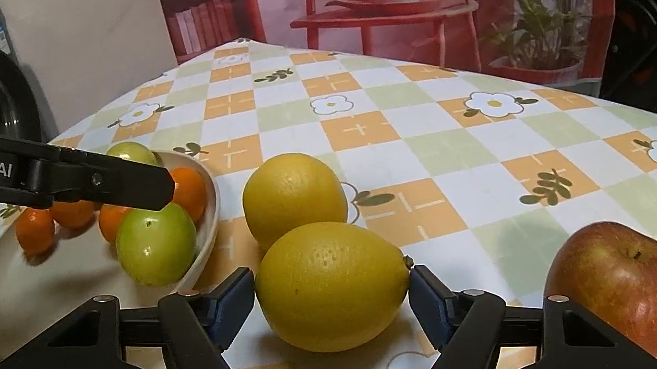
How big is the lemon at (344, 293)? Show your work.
Real span ≈ 5.1 cm
Endpoints: (263, 257), (395, 316)
Apparent span = √((395 - 263)² + (316 - 257)²) = 145 px
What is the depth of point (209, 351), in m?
0.068
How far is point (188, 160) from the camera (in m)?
0.265
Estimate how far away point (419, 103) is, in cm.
35.4
